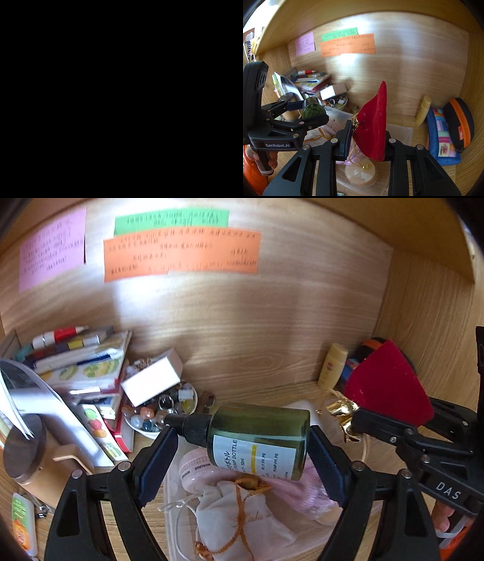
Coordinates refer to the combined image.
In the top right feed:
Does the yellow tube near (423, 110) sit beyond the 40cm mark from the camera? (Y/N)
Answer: N.
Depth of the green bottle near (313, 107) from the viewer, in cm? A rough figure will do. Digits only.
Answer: 13
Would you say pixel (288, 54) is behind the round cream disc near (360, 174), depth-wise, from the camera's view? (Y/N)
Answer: Y.
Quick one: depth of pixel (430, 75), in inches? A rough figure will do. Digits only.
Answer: 9
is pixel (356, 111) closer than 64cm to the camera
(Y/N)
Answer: Y.
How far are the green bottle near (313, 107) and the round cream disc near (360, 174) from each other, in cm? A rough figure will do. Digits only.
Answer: 14
